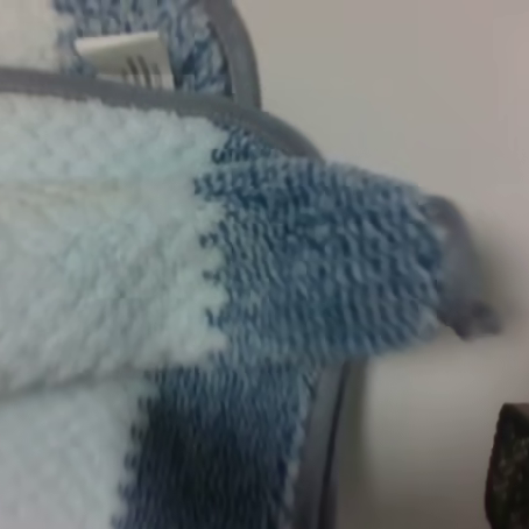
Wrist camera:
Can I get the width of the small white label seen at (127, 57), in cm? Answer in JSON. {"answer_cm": 1}
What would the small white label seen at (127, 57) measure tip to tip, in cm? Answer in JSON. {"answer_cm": 2}
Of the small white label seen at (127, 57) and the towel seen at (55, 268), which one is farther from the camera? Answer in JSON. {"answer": "small white label"}
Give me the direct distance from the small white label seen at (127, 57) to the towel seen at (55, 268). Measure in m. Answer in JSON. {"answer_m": 0.07}
